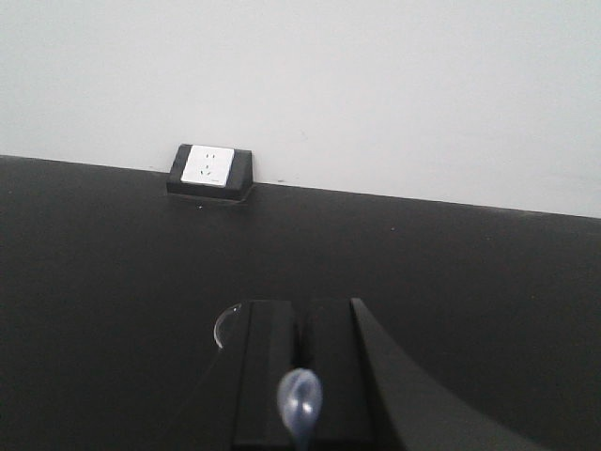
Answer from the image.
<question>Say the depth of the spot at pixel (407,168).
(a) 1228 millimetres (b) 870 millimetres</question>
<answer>(b)</answer>
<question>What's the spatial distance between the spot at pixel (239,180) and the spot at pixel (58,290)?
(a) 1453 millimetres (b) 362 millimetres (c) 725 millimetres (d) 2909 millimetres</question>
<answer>(b)</answer>
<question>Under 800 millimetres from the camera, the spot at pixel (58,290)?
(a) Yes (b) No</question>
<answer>(a)</answer>
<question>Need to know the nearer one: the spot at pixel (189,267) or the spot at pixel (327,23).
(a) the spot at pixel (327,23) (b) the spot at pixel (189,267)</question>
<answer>(b)</answer>
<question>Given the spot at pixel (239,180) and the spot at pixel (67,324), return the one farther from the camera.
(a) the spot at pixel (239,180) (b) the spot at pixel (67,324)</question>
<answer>(a)</answer>
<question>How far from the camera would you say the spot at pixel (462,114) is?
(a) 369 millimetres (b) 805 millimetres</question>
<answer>(b)</answer>
